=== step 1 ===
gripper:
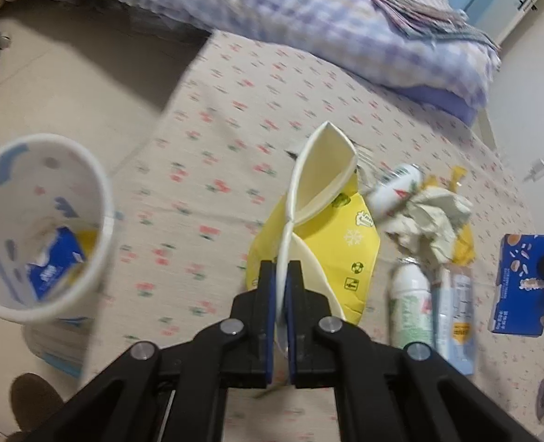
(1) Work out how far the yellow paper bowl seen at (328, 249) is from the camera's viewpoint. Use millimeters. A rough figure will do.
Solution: 132 mm.
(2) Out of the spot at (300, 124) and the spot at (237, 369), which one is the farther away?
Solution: That's the spot at (300, 124).
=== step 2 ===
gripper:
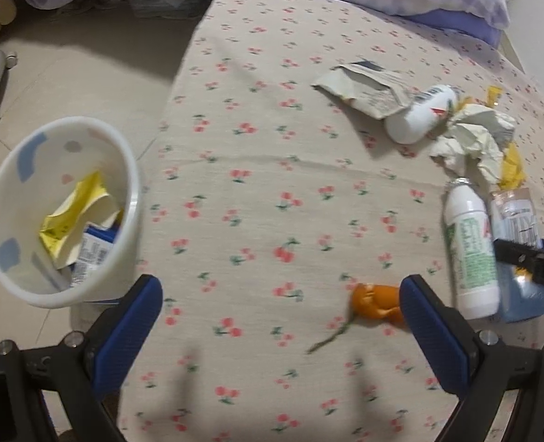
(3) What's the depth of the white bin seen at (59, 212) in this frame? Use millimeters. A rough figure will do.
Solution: 270 mm or so.
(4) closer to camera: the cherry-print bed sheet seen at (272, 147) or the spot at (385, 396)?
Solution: The spot at (385, 396) is nearer the lens.
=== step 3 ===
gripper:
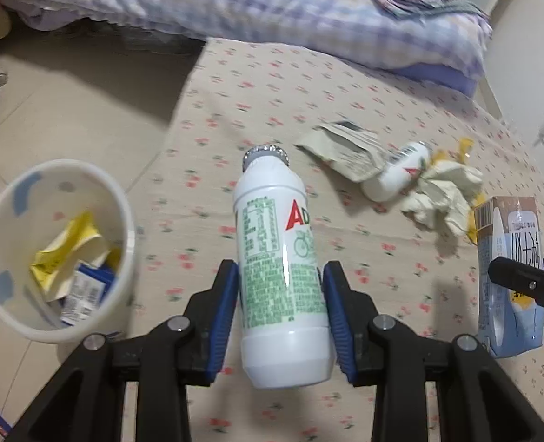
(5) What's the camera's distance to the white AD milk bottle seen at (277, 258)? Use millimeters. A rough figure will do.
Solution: 103 mm.
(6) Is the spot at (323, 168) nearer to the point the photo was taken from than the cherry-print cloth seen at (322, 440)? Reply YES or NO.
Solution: NO
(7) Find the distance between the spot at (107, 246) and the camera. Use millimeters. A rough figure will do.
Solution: It's about 316 mm away.
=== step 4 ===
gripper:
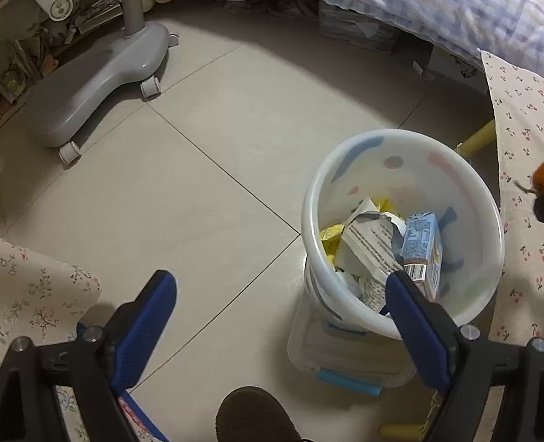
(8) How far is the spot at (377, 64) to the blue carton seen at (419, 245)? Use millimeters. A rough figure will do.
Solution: Around 750 mm, point to point.
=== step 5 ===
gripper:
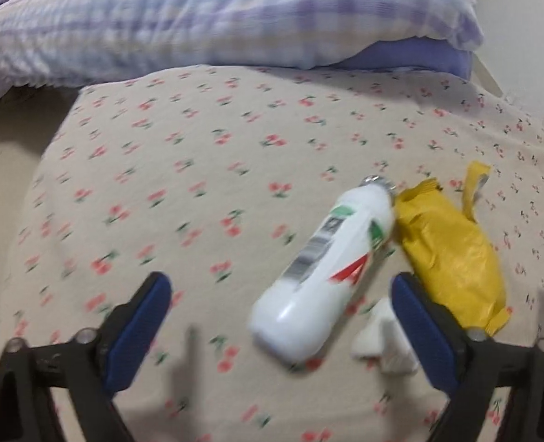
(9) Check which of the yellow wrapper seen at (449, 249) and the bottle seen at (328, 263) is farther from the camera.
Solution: The yellow wrapper is further.
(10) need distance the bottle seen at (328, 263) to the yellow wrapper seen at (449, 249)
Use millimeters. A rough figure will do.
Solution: I'd say 95 mm.
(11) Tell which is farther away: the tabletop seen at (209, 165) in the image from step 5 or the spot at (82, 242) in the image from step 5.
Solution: the tabletop seen at (209, 165) in the image from step 5
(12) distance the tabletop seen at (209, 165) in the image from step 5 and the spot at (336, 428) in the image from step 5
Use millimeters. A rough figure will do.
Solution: Straight line: 185 mm.
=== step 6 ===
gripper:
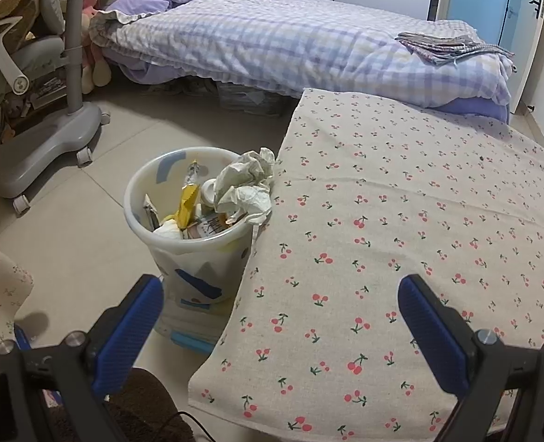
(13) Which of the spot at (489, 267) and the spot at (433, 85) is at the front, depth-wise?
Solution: The spot at (489, 267), I think.
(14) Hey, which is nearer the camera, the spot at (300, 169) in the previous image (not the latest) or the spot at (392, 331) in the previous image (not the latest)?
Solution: That's the spot at (392, 331) in the previous image (not the latest).
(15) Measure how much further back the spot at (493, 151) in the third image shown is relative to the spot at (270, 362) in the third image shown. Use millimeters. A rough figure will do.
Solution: Around 303 mm deeper.
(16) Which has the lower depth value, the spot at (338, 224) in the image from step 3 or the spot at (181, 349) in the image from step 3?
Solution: Closer: the spot at (181, 349) in the image from step 3
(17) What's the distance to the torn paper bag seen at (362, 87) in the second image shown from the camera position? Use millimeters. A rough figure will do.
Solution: Its depth is about 232 mm.
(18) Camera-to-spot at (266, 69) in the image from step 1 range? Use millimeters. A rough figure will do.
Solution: The depth is 343 mm.
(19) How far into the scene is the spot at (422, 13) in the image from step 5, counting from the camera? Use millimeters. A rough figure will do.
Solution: 190 mm.
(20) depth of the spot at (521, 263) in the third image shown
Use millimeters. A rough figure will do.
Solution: Approximately 131 mm.
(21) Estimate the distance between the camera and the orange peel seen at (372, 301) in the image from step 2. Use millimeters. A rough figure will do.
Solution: 173 mm.
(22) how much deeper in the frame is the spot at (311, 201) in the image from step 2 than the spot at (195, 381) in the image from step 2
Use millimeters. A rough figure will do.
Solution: About 47 mm further away.
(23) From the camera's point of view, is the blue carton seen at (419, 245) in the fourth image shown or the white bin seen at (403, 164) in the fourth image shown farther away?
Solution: The white bin, by depth.
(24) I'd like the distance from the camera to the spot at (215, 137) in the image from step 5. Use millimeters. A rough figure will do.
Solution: I'd say 215 mm.
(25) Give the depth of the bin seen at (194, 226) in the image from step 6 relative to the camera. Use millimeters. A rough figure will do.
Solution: Approximately 350 mm.
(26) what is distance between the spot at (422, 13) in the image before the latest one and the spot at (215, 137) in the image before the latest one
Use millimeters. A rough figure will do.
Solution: Estimated: 229 mm.
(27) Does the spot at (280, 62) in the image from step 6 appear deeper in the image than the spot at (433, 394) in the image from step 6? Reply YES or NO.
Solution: YES
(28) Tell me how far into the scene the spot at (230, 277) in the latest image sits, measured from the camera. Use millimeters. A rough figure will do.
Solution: The spot at (230, 277) in the latest image sits about 396 mm away.
